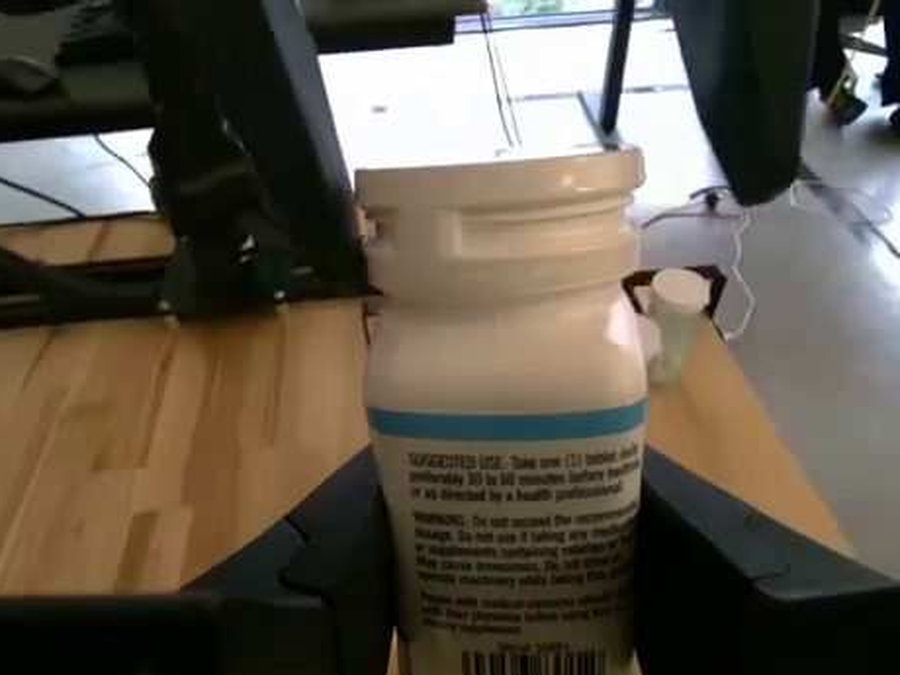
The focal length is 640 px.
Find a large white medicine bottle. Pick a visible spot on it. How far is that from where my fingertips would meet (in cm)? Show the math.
Where the fingertips would meet: at (504, 462), depth ≈ 10.9 cm
Large white medicine bottle: at (503, 294), depth ≈ 7.3 cm
Ahead = object depth - fingertip depth = 7.3 - 10.9 = -3.6 cm
Right of the fingertips ≈ -0.4 cm
Down from the fingertips ≈ -2.5 cm
Straight-line distance = √(ahead² + right² + down²) = √((-3.6)² + (-0.4)² + (-2.5)²) = 4.4 cm
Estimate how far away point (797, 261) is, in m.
1.951
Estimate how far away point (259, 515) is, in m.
0.455
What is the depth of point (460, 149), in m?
2.516
